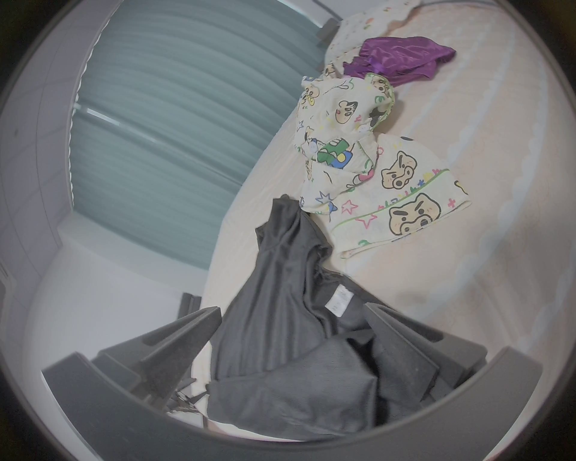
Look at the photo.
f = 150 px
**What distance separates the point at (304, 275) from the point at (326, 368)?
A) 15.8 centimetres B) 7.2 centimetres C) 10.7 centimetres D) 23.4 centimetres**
C

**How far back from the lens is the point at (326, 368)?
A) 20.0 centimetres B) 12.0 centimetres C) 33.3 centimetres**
B

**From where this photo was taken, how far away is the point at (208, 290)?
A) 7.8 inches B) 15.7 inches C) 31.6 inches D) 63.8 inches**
C

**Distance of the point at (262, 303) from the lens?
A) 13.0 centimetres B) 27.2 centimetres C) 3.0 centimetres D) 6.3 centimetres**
B

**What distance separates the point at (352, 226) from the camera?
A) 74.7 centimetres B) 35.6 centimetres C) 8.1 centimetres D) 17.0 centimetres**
D

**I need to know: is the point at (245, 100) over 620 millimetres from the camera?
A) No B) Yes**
B

